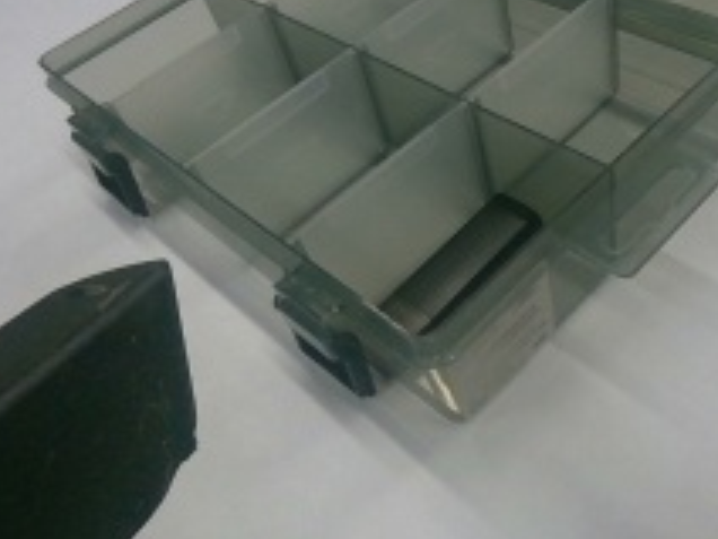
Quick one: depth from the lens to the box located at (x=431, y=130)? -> 19.6 centimeters
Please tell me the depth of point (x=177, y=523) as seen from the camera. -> 19.3 centimeters
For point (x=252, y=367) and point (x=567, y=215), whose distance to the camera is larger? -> Point (x=252, y=367)
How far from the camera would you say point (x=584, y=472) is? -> 16.7 centimeters
